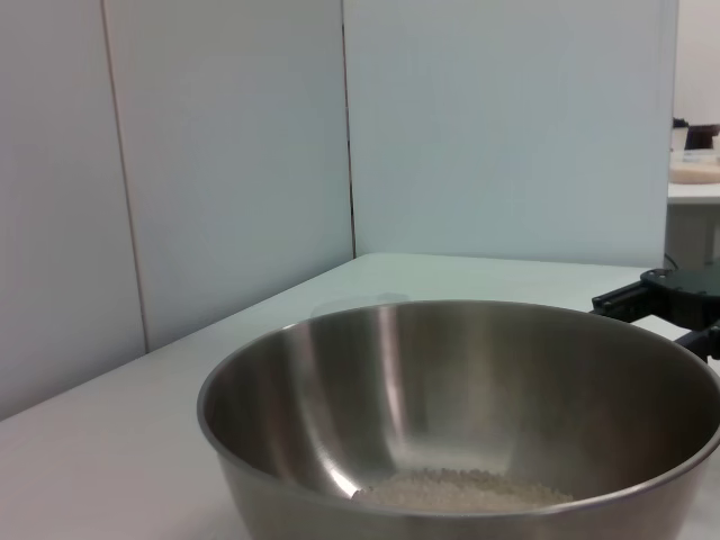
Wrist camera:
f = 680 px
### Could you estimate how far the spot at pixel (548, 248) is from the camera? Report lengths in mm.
853 mm or so.

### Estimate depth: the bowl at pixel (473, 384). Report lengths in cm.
About 39.9 cm.

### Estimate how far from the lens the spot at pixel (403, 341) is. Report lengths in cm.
Its depth is about 40.9 cm.

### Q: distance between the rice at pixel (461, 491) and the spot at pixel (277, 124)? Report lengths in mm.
Roughly 520 mm.

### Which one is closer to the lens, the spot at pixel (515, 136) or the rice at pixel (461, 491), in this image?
The rice at pixel (461, 491) is nearer the lens.

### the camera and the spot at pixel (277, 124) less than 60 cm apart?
No.

